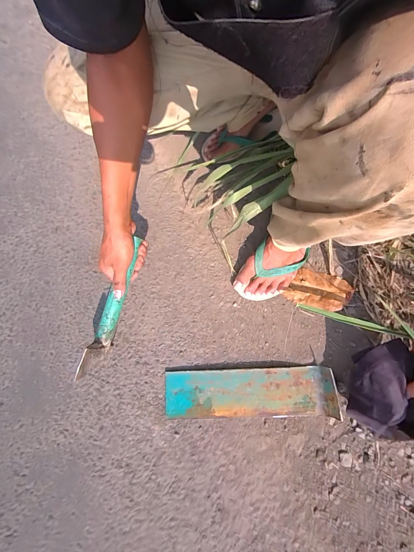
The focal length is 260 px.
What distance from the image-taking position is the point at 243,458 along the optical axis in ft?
1.602

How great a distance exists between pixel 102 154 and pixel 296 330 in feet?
1.632

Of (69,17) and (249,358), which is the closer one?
(69,17)

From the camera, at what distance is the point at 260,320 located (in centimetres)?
57.3

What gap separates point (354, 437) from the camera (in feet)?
1.616

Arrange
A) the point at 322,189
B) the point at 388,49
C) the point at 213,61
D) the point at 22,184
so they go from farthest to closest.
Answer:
1. the point at 22,184
2. the point at 213,61
3. the point at 322,189
4. the point at 388,49

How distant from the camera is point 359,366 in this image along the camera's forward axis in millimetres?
465

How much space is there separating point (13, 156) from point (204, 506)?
960mm

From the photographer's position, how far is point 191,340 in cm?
55.9

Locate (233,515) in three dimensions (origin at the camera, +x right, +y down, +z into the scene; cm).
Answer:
(4.7, 42.6, 46.1)

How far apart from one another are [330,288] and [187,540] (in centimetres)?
53.8

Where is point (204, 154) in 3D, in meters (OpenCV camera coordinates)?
(-0.007, -0.319, 0.681)

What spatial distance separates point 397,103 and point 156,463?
1.977 ft

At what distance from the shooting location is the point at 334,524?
45.6 centimetres

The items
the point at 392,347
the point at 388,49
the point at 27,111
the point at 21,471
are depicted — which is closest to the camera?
the point at 388,49

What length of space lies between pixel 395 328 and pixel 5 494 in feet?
2.649

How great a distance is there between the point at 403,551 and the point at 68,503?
58.8cm

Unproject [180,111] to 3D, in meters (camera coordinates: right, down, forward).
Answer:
(-0.048, -0.296, 0.466)

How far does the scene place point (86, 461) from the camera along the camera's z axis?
492 millimetres

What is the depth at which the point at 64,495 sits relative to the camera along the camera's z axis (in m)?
0.476

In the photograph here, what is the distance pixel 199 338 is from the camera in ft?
1.836

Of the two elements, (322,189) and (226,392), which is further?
(226,392)
